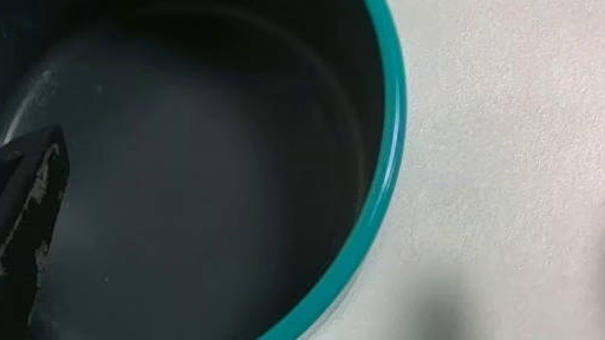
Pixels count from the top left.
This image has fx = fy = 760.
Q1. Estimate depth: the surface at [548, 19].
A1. About 20.0 cm

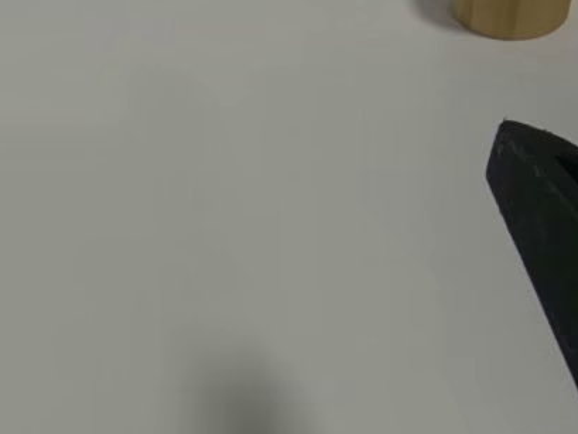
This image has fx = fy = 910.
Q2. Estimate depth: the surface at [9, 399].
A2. About 19.9 cm

